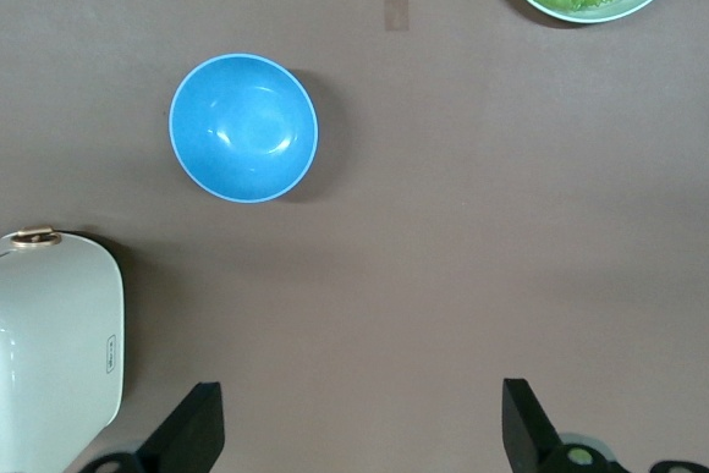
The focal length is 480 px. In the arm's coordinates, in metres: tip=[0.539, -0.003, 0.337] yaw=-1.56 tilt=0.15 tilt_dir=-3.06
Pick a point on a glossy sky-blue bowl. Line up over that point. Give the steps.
Glossy sky-blue bowl: at (242, 120)
Going straight down, the gripper lands at: (381, 193)
Error right in the picture ≈ -0.138 m
Error up in the picture ≈ 0.079 m
Picture right, in the arm's axes = (cos(yaw), sin(yaw)) = (cos(-1.56), sin(-1.56)) = (0.011, -1.000)
Picture up, in the arm's axes = (-sin(yaw), cos(yaw)) = (1.000, 0.011)
Move = error right × picture right + error up × picture up = -0.138 × (0.011, -1.000) + 0.079 × (1.000, 0.011) = (0.077, 0.139) m
Target = tip + move = (0.539, -0.003) + (0.077, 0.139) = (0.616, 0.136) m
Distance to move = √(0.077² + 0.139²) = 0.159 m
Already lined up (within 0.02 m)? 0.159 ≥ 0.02, so no
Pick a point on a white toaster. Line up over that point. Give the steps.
White toaster: at (61, 281)
Going straight down, the gripper lands at: (381, 193)
Error right in the picture ≈ -0.291 m
Error up in the picture ≈ -0.056 m
Picture right, in the arm's axes = (cos(yaw), sin(yaw)) = (cos(-1.56), sin(-1.56)) = (0.011, -1.000)
Picture up, in the arm's axes = (-sin(yaw), cos(yaw)) = (1.000, 0.011)
Move = error right × picture right + error up × picture up = -0.291 × (0.011, -1.000) + (-0.056) × (1.000, 0.011) = (-0.059, 0.290) m
Target = tip + move = (0.539, -0.003) + (-0.059, 0.290) = (0.480, 0.287) m
Distance to move = √((-0.059)² + 0.290²) = 0.296 m
Already lined up (within 0.02 m)? 0.296 ≥ 0.02, so no
